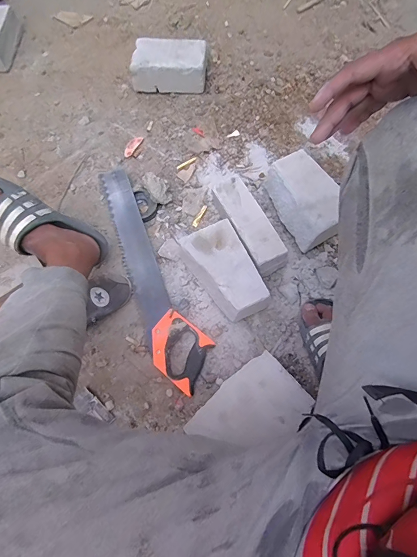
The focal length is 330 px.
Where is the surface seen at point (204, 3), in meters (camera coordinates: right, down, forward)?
(-0.015, -0.953, 1.151)

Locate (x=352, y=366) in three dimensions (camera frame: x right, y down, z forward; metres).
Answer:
(0.160, 0.098, 0.369)

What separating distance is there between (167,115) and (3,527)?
0.952 metres

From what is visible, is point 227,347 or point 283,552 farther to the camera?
point 227,347

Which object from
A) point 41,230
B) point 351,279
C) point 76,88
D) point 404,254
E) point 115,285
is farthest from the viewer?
point 76,88

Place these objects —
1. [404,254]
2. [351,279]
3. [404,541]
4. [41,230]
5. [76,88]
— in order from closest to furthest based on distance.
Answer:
[404,541]
[404,254]
[351,279]
[41,230]
[76,88]

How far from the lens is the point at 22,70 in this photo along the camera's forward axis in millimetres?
1049

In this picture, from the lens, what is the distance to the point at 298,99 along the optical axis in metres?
0.940

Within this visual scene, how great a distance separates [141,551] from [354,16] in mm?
1485

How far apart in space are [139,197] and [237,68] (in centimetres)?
52.9

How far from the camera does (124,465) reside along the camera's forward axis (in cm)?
30.0

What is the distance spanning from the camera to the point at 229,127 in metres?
0.909

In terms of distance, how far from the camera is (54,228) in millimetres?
631

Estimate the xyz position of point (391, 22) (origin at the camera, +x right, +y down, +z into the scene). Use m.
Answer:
(0.611, -0.855, 1.109)

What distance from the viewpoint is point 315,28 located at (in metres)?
1.077

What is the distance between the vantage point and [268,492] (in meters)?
0.355

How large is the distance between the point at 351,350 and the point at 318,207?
1.356ft

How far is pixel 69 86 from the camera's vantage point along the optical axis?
3.320ft

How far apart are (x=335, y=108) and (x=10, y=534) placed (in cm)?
44.2

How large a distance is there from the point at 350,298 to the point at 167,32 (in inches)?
44.72

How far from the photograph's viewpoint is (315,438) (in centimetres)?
39.2

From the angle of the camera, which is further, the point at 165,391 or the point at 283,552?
the point at 165,391

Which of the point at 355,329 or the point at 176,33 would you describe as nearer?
the point at 355,329
